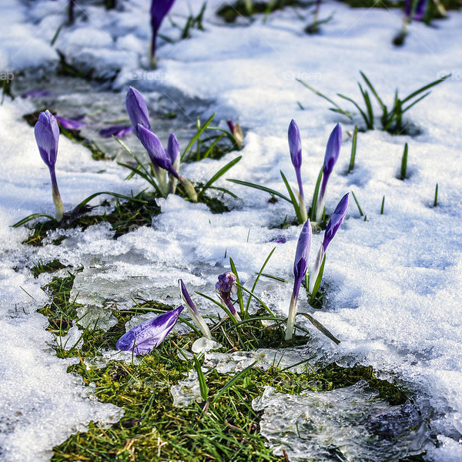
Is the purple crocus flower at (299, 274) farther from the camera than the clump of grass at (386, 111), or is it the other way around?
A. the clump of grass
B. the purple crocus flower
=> A. the clump of grass
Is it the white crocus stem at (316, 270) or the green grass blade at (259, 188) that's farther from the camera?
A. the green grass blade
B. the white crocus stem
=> A. the green grass blade
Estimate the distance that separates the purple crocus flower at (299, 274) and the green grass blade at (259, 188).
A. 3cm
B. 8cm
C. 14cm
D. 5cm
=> C. 14cm
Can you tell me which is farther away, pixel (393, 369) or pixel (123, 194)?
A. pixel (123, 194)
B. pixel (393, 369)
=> A. pixel (123, 194)
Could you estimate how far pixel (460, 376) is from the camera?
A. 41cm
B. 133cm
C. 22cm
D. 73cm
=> A. 41cm
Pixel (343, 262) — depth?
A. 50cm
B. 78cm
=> A. 50cm
